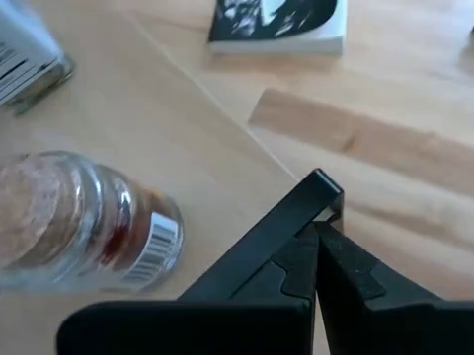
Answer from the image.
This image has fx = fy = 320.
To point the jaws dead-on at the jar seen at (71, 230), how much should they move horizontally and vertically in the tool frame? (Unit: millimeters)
Left 122 millimeters and down 28 millimeters.

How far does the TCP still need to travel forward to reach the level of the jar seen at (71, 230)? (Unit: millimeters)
About 50 millimeters.

